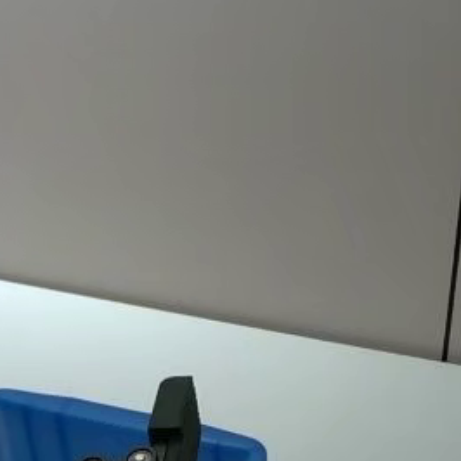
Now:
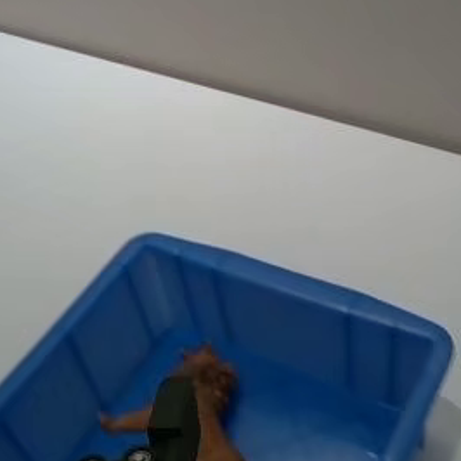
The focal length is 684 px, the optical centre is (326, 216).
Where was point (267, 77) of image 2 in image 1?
[113, 280]
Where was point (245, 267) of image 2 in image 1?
[86, 410]
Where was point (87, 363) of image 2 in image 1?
out of view
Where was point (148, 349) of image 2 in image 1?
out of view
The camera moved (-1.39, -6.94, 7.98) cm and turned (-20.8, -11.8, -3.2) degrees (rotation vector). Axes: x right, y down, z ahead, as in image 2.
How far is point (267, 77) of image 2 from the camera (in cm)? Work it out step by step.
Same point in image 1: (113, 280)
Lens distortion: small
Corrected for the turn = (113, 280) rotated by (20.8, 11.8, 3.2) degrees = (261, 21)
Parallax in y = 21 - 77 = -56 px
Pixels from centre = 21 - 216 = -195 px
Depth = (focal length * move down - pixels from centre * move ahead) / parallax = (684 * (-6.94) - (-195) * 7.98) / (-56) = (-4746.96 - (-1556.1)) / (-56) = -3190.86 / (-56) = 57.0 cm
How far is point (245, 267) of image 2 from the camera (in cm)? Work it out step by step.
Same point in image 1: (86, 410)
Lens distortion: small
Corrected for the turn = (86, 410) rotated by (20.8, 11.8, 3.2) degrees = (239, 144)
Parallax in y = 144 - 267 = -123 px
Pixels from centre = 144 - 216 = -72 px
Depth = (focal length * move down - pixels from centre * move ahead) / parallax = (684 * (-6.94) - (-72) * 7.98) / (-123) = (-4746.96 - (-574.56)) / (-123) = -4172.4 / (-123) = 33.9 cm
